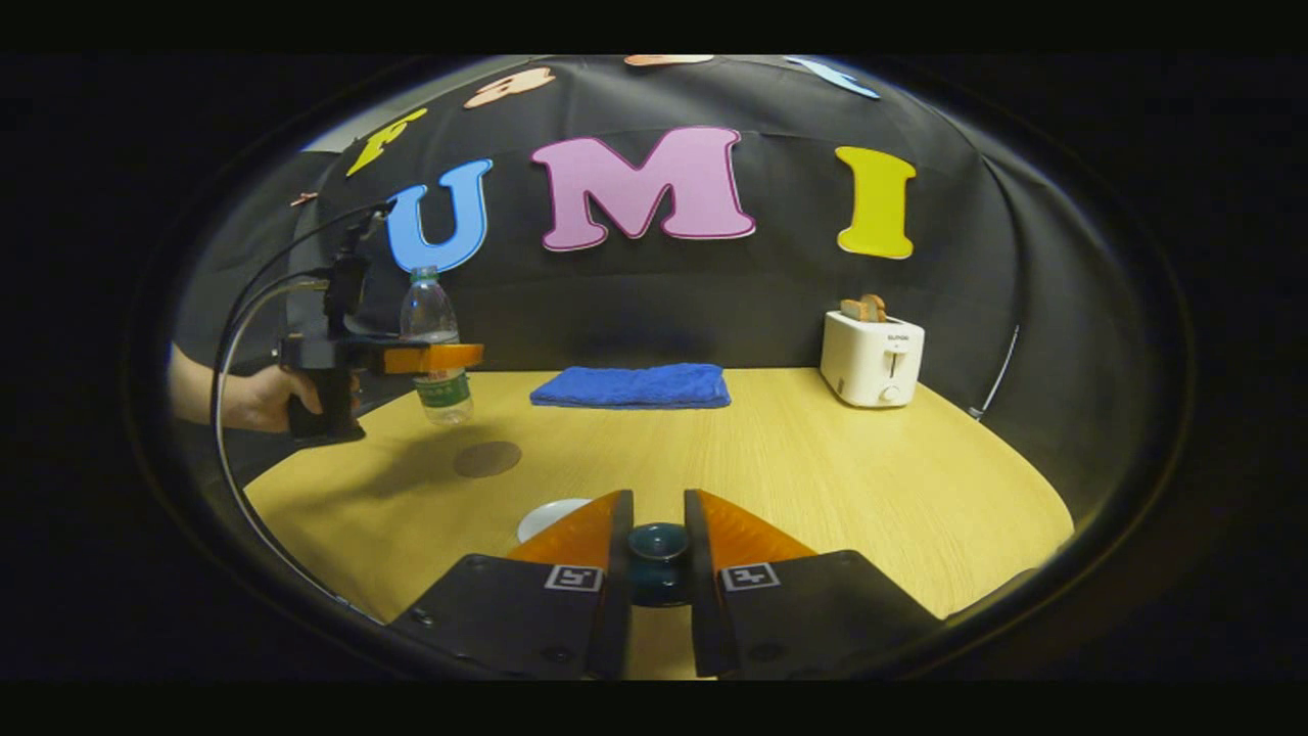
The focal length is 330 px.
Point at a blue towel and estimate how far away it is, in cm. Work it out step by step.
Position in the image: (669, 386)
Opposite edges: (541, 386), (726, 386)
Size in pixels = 726 − 541 = 185 px
Actual size ≈ 35.7 cm
Depth = focal length × actual size ÷ size in pixels = 330 × 35.7 ÷ 185 = 63.7 cm
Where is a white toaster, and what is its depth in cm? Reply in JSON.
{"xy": [870, 349], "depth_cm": 41.7}
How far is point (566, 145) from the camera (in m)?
0.466
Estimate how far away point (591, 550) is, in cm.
8.8
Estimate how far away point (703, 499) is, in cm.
13.2
